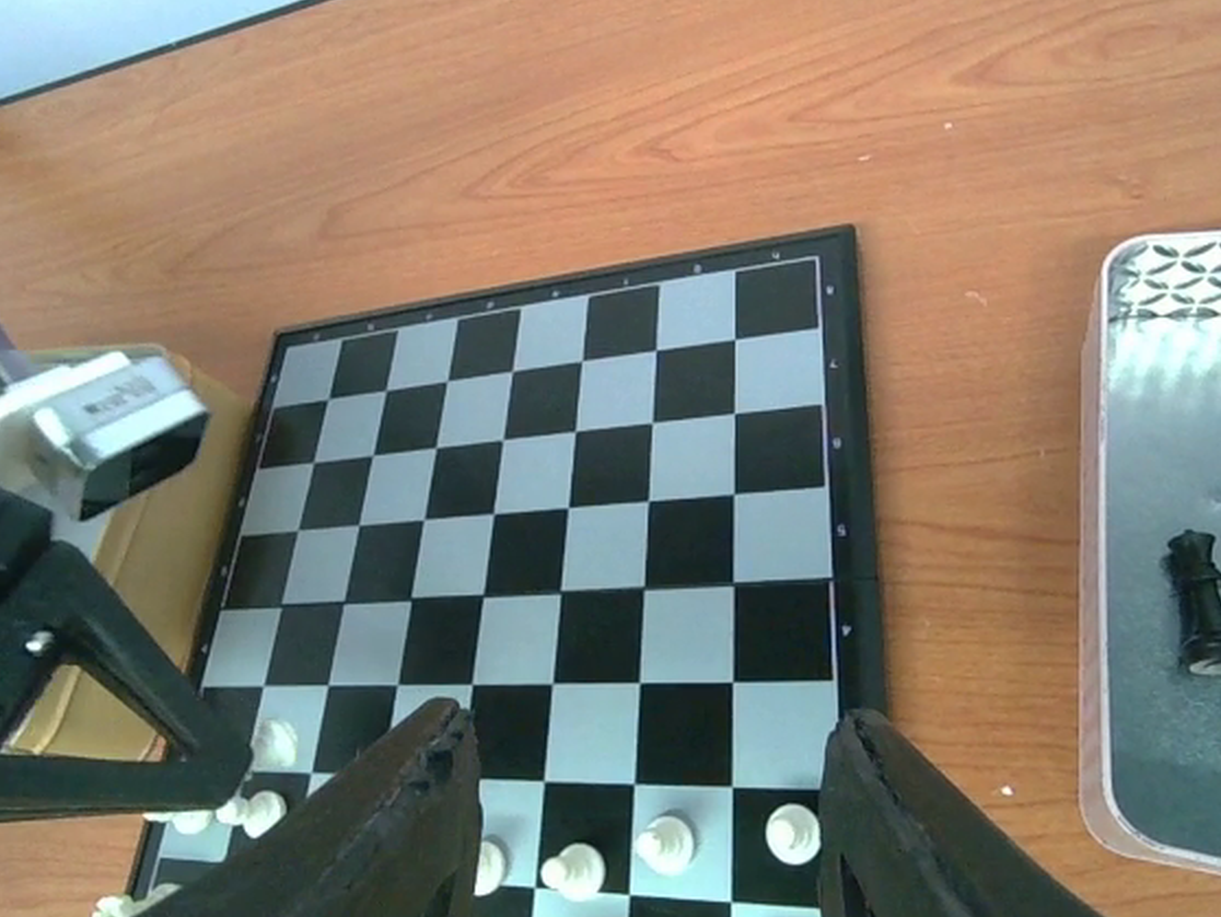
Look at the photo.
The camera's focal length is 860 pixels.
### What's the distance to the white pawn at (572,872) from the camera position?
Approximately 0.258 meters.

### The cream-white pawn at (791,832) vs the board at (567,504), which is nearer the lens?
The cream-white pawn.

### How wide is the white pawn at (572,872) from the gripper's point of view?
Approximately 0.016 meters.

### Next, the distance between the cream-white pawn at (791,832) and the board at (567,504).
Approximately 0.139 meters.

